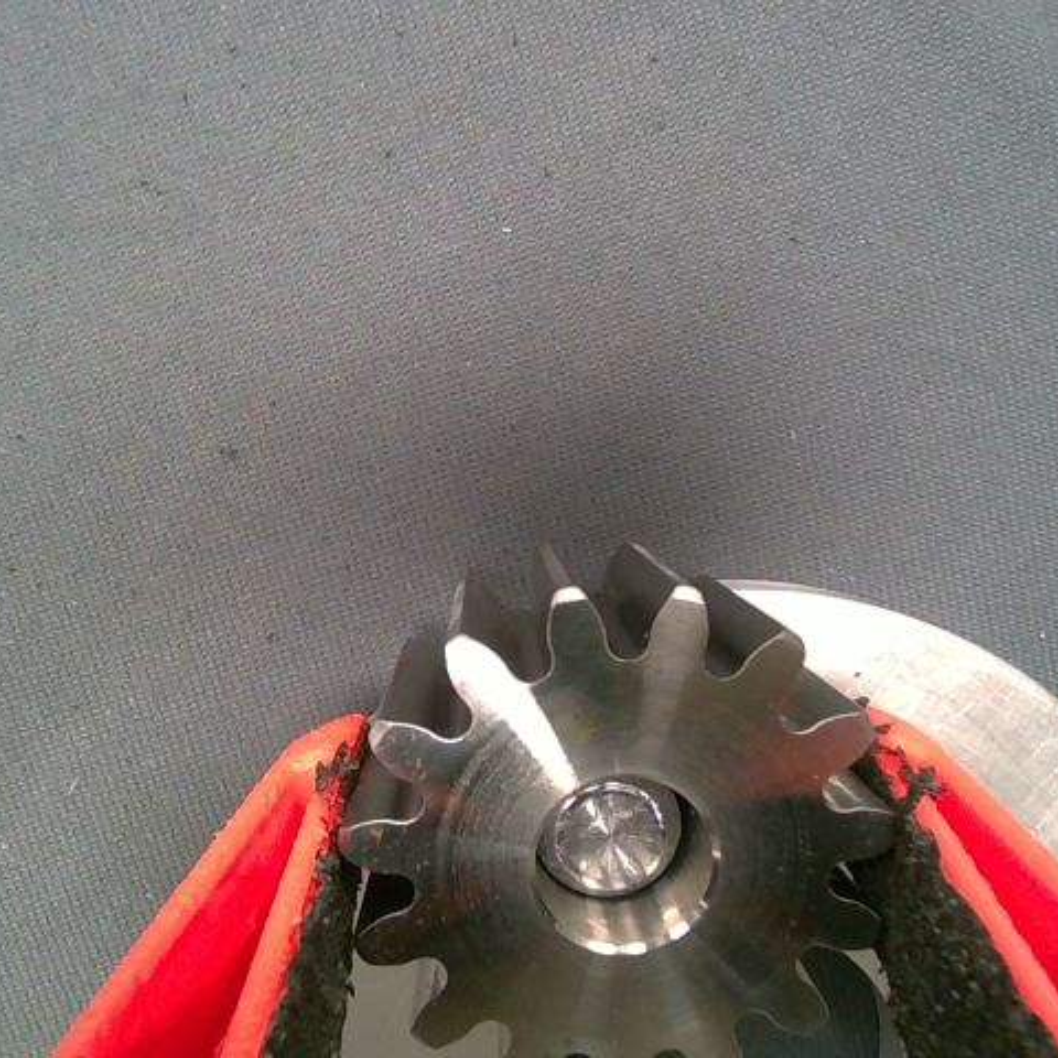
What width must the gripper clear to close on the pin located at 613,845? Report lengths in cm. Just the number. 1.3
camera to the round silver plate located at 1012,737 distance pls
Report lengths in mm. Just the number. 108
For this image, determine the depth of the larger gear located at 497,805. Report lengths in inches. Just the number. 2.9
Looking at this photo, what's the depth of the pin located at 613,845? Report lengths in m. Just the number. 0.076
